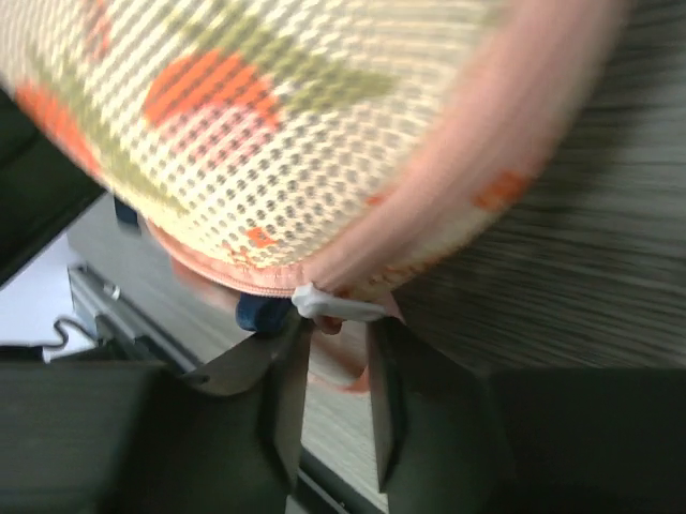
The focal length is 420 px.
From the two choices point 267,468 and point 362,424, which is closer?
point 267,468

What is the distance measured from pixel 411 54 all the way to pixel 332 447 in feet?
0.556

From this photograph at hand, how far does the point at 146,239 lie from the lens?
34.4cm

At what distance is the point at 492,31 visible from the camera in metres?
0.067

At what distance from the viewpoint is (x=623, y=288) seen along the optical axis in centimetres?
9.3

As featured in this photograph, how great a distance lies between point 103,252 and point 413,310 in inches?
17.40

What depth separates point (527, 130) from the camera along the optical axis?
0.075 meters

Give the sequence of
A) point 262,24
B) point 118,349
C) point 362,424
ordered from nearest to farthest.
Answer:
point 262,24 < point 362,424 < point 118,349

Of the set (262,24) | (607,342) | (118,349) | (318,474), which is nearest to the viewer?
(262,24)

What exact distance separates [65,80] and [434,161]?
8.1 cm

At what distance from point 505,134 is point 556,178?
35 millimetres

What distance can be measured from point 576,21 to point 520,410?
0.065 meters

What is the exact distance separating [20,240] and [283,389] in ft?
0.291

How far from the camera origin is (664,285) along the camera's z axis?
8.7cm

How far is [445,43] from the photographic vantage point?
0.228 ft

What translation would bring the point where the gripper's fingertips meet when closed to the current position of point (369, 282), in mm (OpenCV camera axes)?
(9, -12, -50)

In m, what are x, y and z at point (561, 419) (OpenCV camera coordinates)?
(0.017, 0.013, 0.032)

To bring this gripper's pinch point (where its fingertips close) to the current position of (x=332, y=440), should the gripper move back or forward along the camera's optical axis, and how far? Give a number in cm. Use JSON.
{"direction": "forward", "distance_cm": 3.9}

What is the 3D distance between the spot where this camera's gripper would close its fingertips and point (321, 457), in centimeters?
9.2

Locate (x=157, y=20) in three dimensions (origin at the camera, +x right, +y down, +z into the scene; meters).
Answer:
(-0.036, -0.046, 0.080)

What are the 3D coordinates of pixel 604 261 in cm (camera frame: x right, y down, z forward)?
(5.9, 0.1, 9.5)

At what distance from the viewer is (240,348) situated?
0.314 ft

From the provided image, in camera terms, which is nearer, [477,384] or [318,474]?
[477,384]

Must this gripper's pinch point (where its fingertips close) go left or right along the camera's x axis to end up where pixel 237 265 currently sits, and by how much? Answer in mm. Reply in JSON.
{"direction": "left", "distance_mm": 24}

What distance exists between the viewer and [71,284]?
66.9 cm

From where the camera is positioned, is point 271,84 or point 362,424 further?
point 362,424

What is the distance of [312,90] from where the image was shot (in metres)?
0.077
